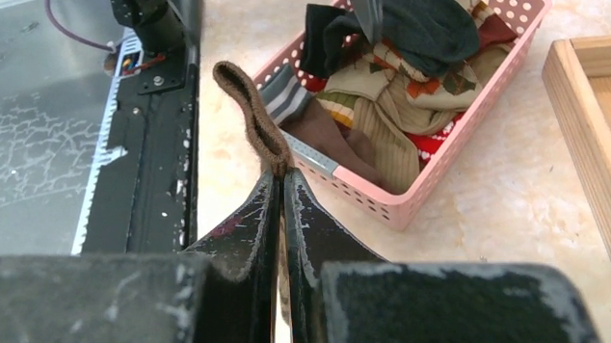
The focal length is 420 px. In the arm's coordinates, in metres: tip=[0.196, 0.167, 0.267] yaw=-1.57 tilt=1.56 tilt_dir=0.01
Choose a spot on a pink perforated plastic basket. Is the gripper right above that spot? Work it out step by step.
Pink perforated plastic basket: at (520, 4)
Where the gripper would land: (344, 338)
Error right in the picture ≈ 0.218 m
Error up in the picture ≈ 0.301 m
Picture right, in the arm's axes = (cos(yaw), sin(yaw)) = (cos(-1.57), sin(-1.57)) = (0.001, -1.000)
Picture up, in the arm's axes = (-sin(yaw), cos(yaw)) = (1.000, 0.001)
Move = error right × picture right + error up × picture up = 0.218 × (0.001, -1.000) + 0.301 × (1.000, 0.001) = (0.301, -0.218) m
Target = tip + move = (0.196, 0.167) + (0.301, -0.218) = (0.497, -0.051) m
Distance to move = √(0.301² + (-0.218)²) = 0.372 m
Lined up (within 0.02 m)? 0.372 ≥ 0.02, so no
